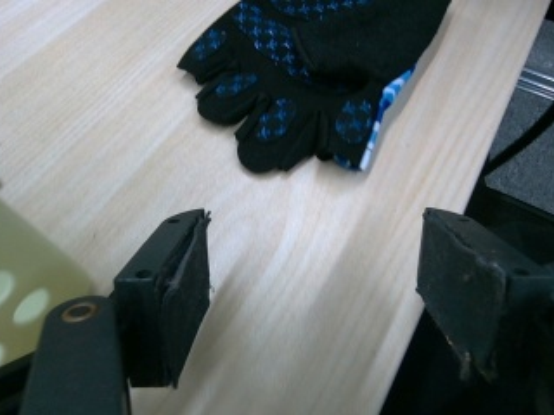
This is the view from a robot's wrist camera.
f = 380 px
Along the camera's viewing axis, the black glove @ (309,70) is 147 mm out.
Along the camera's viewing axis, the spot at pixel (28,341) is 88 mm out.
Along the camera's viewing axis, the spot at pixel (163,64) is 166 mm out.
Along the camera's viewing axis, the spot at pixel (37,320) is 98 mm out.
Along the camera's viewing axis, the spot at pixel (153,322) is 66 mm out.
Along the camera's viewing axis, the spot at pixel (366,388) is 106 mm out.
